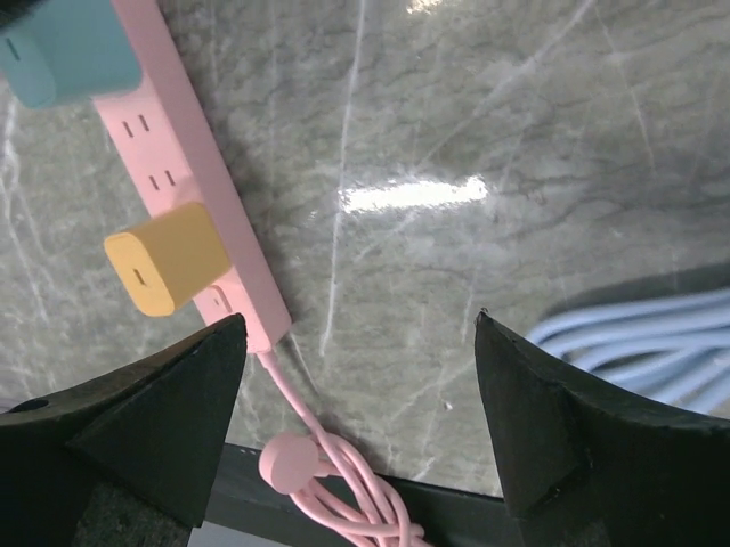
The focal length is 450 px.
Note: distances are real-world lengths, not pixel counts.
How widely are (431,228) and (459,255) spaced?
0.02 metres

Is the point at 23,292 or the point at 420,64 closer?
the point at 420,64

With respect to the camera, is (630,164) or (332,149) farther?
(332,149)

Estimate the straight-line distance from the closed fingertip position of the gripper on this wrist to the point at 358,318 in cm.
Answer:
10.9

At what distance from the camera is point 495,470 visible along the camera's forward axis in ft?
0.89

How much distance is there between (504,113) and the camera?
0.18 metres

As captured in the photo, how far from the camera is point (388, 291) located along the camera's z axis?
0.24 meters

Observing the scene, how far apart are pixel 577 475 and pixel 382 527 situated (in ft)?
0.87

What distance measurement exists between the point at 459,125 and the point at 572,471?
5.80 inches

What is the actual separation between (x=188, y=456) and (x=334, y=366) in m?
0.18

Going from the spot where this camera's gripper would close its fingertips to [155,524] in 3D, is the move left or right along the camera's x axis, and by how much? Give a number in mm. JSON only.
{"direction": "left", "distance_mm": 39}

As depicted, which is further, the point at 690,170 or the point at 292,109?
the point at 292,109

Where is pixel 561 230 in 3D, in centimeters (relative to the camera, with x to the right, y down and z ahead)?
(8.0, -1.7, 19.0)

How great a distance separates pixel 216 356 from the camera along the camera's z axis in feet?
0.40

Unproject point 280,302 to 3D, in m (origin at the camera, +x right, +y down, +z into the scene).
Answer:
(-0.057, 0.019, 0.271)

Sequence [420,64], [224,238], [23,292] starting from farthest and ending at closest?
[23,292] → [224,238] → [420,64]

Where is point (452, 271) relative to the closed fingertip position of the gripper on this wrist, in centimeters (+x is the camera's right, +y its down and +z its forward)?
(4.4, -1.8, 7.1)

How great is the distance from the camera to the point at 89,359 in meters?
0.41

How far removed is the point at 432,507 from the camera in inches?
12.19

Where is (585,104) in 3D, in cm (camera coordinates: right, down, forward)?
(7.9, -6.2, 16.5)

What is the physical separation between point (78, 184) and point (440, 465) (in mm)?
305

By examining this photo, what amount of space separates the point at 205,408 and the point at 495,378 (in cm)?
7.6

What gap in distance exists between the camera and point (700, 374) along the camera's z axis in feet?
0.58

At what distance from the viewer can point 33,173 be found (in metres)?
0.31

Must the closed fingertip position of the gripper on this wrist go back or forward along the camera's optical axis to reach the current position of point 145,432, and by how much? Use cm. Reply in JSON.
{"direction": "back", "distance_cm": 6.3}

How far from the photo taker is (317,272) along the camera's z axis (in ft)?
0.83

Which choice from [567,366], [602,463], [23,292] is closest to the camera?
[602,463]
